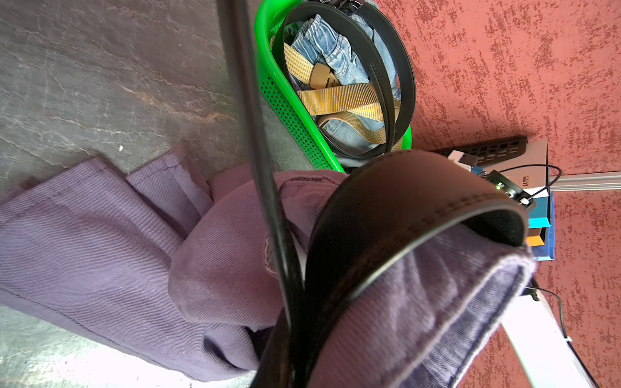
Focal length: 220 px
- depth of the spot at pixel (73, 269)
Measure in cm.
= 22.0
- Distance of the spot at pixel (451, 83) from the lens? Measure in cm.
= 48.4
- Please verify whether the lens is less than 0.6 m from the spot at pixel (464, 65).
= yes
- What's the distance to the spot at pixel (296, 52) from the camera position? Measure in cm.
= 33.1
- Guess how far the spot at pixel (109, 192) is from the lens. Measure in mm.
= 239
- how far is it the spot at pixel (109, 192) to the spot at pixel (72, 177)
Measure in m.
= 0.031
